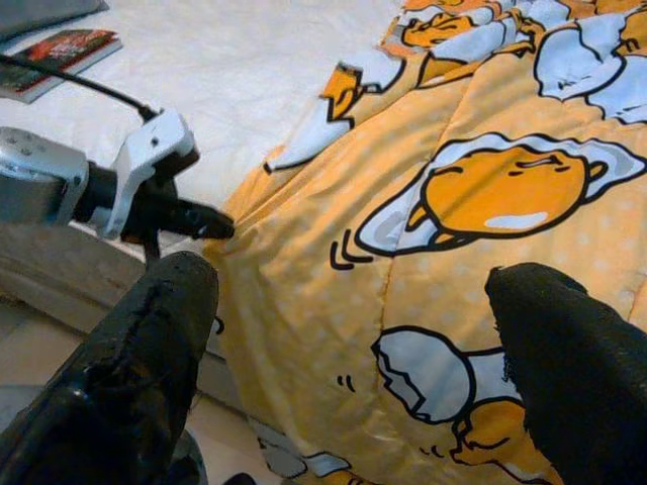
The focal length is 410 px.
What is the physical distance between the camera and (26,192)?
268 mm

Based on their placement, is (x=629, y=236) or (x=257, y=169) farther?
(x=257, y=169)

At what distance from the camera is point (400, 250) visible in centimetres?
36.6

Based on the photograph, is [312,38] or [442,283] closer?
[442,283]

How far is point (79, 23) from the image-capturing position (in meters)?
0.836

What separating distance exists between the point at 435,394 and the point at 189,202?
0.284 meters

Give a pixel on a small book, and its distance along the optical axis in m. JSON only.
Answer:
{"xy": [61, 52], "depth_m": 0.701}

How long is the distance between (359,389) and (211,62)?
1.786 feet

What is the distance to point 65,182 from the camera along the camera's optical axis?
280 millimetres

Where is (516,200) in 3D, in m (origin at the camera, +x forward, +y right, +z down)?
(0.360, 0.173, -0.034)

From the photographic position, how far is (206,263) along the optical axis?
0.100 metres

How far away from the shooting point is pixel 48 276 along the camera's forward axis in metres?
0.823

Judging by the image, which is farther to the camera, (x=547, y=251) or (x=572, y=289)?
(x=547, y=251)

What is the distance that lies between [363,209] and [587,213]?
191mm

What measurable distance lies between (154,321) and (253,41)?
0.722 meters

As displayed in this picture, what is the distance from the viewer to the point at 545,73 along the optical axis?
47.9cm

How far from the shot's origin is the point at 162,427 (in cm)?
6.6

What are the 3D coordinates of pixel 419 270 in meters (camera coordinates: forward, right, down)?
(0.359, 0.086, 0.028)
